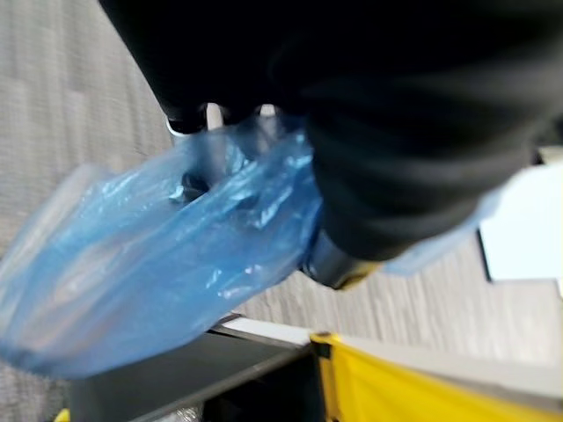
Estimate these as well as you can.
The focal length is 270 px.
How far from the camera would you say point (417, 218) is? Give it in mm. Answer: 62 millimetres
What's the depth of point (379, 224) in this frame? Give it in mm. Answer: 67 millimetres
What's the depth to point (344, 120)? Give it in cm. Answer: 5.7 centimetres
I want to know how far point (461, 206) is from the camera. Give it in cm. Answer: 6.1 centimetres
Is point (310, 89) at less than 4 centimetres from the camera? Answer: no
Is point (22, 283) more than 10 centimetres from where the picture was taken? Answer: yes
